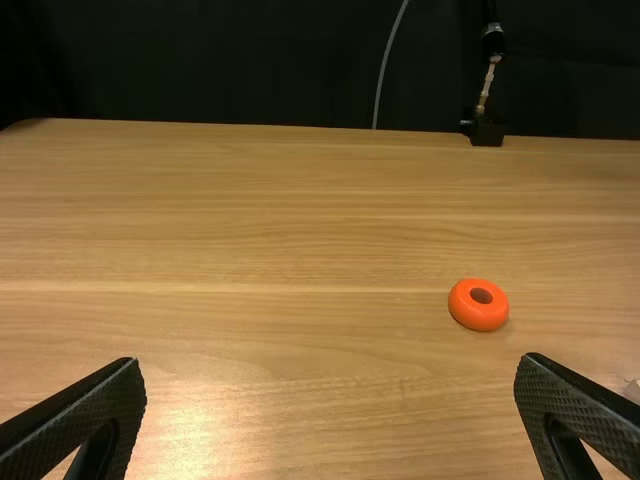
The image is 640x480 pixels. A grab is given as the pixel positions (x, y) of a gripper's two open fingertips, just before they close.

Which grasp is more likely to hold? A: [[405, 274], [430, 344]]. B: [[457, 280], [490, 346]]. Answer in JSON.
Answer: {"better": "B", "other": "misses"}

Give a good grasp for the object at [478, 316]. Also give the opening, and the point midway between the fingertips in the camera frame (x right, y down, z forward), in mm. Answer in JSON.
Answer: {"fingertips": [[434, 294], [519, 330]], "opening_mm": 65, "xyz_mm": [115, 56, 295]}

